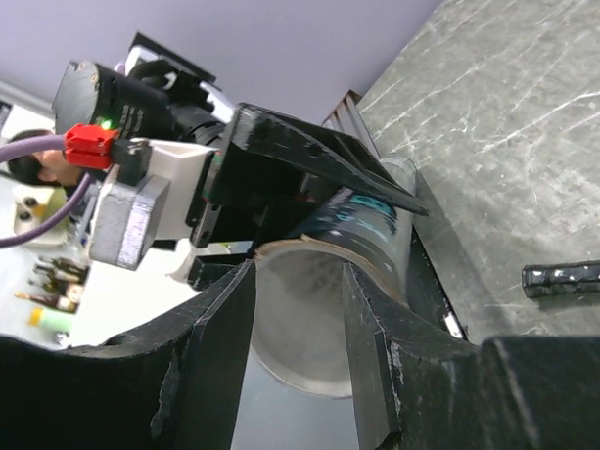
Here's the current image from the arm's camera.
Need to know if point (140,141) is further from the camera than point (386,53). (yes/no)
no
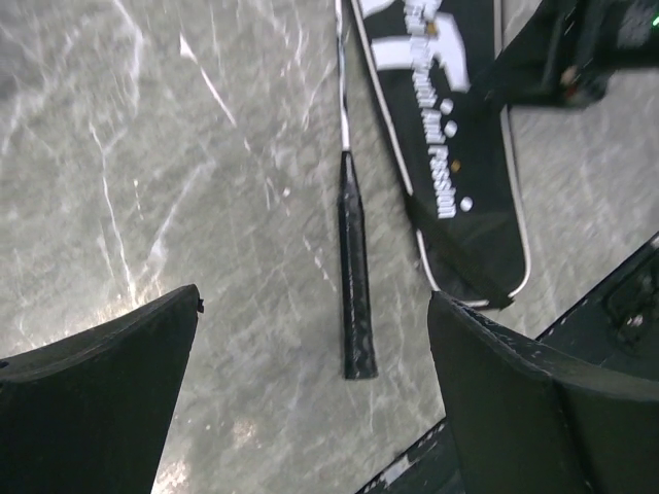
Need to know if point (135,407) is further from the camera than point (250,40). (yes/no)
no
